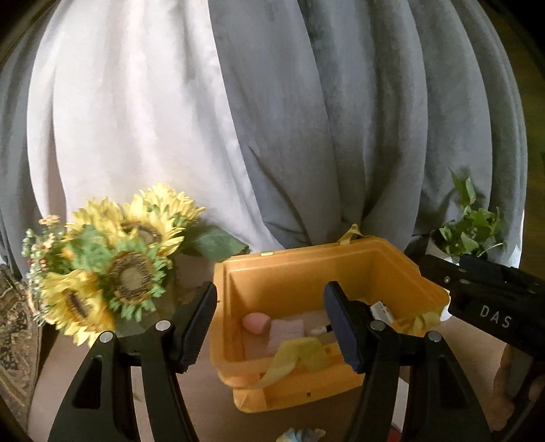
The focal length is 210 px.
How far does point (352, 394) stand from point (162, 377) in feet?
0.948

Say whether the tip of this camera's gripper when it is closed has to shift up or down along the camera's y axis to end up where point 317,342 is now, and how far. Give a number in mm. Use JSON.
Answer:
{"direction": "down", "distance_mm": 57}

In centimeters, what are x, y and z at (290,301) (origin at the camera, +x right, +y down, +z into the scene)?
(3.3, 11.8, 34.1)

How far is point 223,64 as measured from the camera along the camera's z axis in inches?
10.53

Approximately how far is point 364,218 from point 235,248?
24.8 cm

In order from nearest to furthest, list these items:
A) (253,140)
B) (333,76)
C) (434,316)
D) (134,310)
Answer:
(134,310) → (434,316) → (333,76) → (253,140)

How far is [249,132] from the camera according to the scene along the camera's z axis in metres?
0.327

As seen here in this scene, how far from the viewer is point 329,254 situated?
0.326m

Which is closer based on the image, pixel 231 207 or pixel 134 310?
pixel 134 310

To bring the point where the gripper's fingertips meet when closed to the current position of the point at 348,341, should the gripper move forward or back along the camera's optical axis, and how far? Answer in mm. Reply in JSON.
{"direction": "back", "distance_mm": 57}

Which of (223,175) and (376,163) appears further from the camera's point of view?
(376,163)

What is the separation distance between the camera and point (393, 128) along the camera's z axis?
0.893 feet

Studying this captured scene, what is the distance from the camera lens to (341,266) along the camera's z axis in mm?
335

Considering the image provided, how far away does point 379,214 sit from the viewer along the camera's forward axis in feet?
1.117

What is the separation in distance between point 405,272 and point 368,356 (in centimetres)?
26.0

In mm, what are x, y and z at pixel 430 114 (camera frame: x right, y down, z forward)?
(319, -234, 277)

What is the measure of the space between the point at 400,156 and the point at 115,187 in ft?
1.487

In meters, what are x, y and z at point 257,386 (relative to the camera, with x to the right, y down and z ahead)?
(-0.012, 0.137, 0.149)

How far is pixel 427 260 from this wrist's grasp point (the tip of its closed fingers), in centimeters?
12.6

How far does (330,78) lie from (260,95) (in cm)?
10.9

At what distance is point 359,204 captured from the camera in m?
0.357

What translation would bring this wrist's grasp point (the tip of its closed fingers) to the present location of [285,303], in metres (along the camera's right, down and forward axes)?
(0.025, 0.088, 0.211)

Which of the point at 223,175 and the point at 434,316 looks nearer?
the point at 434,316

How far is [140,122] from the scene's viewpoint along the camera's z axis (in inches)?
9.95

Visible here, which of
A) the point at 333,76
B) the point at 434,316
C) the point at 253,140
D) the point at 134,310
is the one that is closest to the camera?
the point at 134,310

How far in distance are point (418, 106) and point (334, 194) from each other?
0.211m

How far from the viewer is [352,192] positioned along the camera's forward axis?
341 mm
